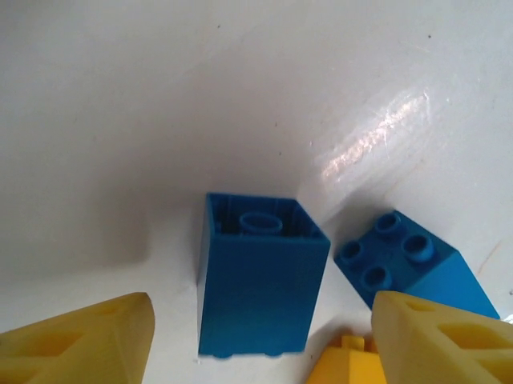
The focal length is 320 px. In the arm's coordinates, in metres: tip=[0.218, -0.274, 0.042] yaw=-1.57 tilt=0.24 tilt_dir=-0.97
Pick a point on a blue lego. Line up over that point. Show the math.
Blue lego: at (256, 272)
Going straight down, the gripper lands at: (262, 308)
Offset right in the image ~ -0.003 m
Offset up in the image ~ 0.016 m
Image right, in the arm's axes = (cos(yaw), sin(yaw)) = (cos(-1.57), sin(-1.57)) = (0.001, -1.000)
Image up, in the arm's axes = (-sin(yaw), cos(yaw)) = (1.000, 0.001)
Move = offset right * image right + offset up * image up = -0.003 * (0.001, -1.000) + 0.016 * (1.000, 0.001) = (0.016, 0.003) m
Goal = tip + move = (0.218, -0.274) + (0.016, 0.003) = (0.234, -0.271) m
Length of the move = sqrt(0.016**2 + 0.003**2) = 0.016 m
Already lined up (within 0.02 m)? 0.016 < 0.02, so yes
